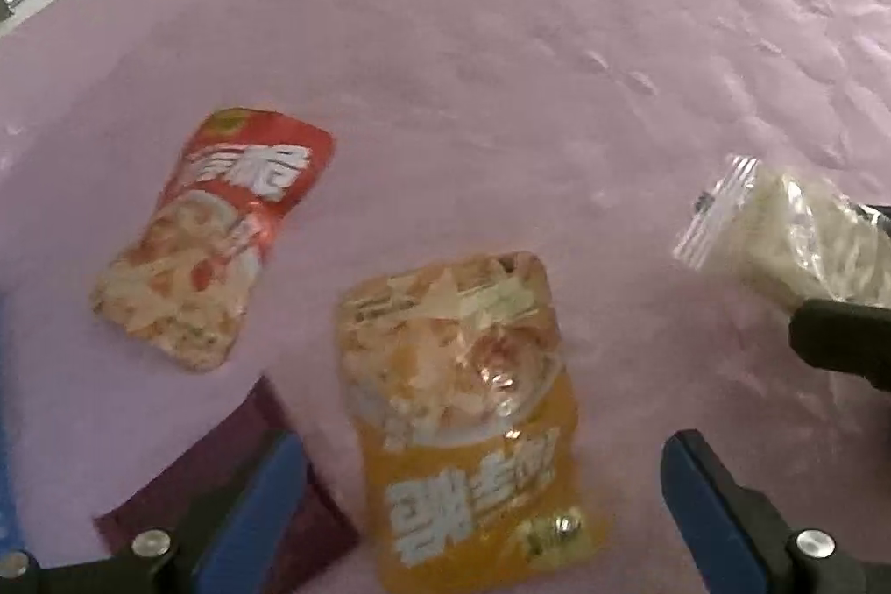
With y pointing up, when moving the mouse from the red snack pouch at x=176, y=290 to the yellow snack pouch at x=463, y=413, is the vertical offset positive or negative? negative
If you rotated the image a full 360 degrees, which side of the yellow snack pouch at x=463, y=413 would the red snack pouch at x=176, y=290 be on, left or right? left
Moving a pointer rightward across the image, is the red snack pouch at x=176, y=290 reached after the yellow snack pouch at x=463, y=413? no
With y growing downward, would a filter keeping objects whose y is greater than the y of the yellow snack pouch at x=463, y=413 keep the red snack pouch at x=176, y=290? no
